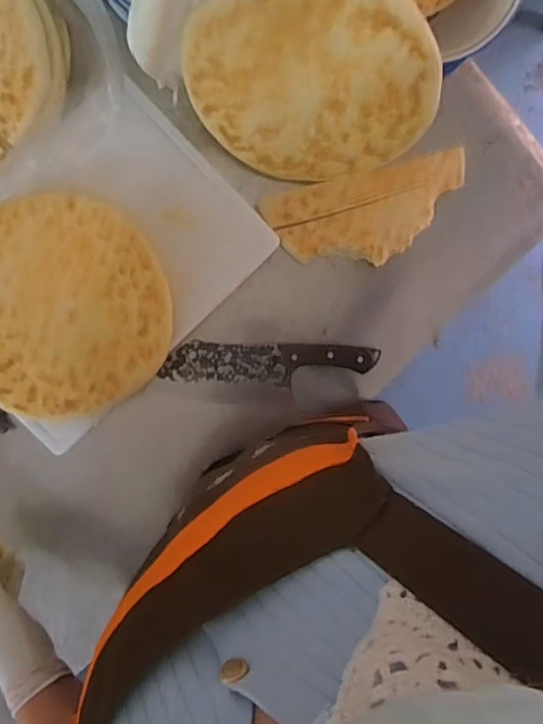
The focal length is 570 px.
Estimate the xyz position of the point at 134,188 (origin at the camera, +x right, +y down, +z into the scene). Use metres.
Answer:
(-0.156, -0.197, 0.646)

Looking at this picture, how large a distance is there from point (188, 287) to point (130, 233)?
90mm

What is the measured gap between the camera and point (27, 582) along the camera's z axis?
0.700 metres

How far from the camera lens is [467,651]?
0.714 ft

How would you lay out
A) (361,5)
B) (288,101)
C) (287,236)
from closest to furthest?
(361,5), (288,101), (287,236)

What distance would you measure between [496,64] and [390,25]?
1.553 feet

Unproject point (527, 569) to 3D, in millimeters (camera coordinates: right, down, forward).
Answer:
(101, 82, 224)

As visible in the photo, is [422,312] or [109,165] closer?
[109,165]

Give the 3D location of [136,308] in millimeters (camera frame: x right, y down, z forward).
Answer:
(-157, -62, 660)

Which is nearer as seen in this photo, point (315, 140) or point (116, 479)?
point (315, 140)

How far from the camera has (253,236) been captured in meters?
0.681

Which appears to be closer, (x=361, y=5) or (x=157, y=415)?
(x=361, y=5)

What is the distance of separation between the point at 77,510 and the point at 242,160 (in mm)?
481

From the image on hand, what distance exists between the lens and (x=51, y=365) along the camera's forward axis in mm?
659

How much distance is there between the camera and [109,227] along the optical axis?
0.656 m

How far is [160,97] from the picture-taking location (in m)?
0.658

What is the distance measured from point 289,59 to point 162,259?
25.2 cm

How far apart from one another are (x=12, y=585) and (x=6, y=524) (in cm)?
11.7

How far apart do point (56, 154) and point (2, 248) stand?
12.3 cm

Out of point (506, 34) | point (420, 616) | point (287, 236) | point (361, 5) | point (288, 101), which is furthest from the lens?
point (506, 34)

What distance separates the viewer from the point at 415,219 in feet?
2.327

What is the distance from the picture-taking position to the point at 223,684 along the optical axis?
0.260 metres

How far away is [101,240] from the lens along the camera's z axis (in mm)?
656
